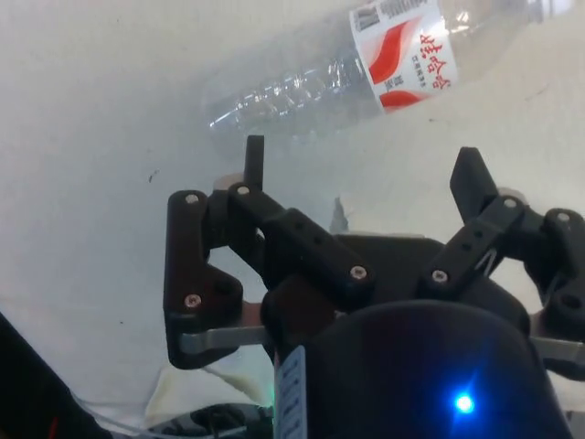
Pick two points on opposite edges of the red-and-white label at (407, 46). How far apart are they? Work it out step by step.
Physical size ~ 4.8 cm
Edge pixels: (363, 63), (447, 33)
Size in pixels = sqrt((447 - 363)**2 + (63 - 33)**2) = 89 px
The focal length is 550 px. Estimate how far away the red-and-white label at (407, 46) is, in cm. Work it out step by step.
Distance from the camera = focal length * physical size / size in pixels = 550 * 4.8 / 89 = 29.7 cm
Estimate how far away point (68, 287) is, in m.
0.556
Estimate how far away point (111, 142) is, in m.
0.433
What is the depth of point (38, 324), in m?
0.600
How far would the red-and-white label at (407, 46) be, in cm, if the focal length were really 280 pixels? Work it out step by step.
Distance from the camera = focal length * physical size / size in pixels = 280 * 4.8 / 89 = 15.1 cm
